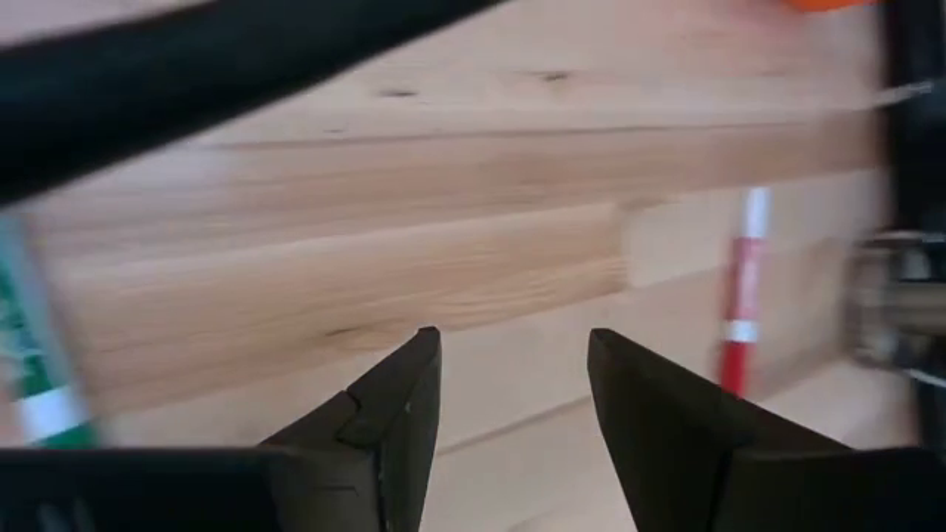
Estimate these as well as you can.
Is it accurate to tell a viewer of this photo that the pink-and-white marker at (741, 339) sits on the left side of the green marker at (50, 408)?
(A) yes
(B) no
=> (B) no
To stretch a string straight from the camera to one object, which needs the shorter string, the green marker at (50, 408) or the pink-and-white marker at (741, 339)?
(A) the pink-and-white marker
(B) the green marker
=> (B) the green marker
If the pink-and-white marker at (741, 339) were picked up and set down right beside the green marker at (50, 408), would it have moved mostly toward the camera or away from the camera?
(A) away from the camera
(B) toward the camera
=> (B) toward the camera
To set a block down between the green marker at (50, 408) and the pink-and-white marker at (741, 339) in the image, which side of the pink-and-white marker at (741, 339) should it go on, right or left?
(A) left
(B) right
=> (A) left
